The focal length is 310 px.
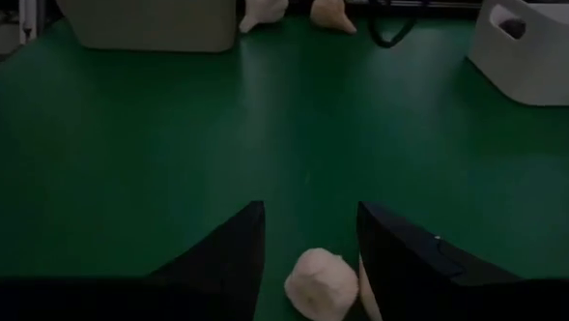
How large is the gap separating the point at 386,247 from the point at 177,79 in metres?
0.294

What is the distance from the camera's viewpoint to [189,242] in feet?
0.624

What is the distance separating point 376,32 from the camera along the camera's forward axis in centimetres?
42.7

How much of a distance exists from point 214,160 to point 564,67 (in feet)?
1.045

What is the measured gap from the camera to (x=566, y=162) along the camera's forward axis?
0.255 m

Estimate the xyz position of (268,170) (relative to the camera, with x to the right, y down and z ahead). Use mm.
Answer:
(-12, 8, 235)

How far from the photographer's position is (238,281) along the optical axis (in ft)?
0.228

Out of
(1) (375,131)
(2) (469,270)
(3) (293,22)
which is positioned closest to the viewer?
(2) (469,270)

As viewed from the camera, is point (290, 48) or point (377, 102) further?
point (290, 48)

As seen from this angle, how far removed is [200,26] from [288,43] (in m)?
0.109

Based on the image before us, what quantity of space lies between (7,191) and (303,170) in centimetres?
20.5

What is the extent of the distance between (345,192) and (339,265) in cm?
7.6

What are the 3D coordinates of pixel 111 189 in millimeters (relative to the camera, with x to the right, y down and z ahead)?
(-120, 20, 216)

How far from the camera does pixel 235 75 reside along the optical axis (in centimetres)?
33.2

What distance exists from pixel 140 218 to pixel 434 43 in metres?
0.403

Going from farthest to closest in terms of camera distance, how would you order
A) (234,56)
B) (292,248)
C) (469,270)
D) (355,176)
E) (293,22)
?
(293,22), (234,56), (355,176), (292,248), (469,270)

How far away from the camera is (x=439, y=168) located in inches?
9.61

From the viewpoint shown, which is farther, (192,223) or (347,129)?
(347,129)

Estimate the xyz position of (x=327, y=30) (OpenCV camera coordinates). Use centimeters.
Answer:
(5.9, -17.6, 42.6)

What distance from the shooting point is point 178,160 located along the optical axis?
23.9cm

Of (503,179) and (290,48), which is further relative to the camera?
(290,48)

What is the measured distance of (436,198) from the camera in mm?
222

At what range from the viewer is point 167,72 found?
0.330 m
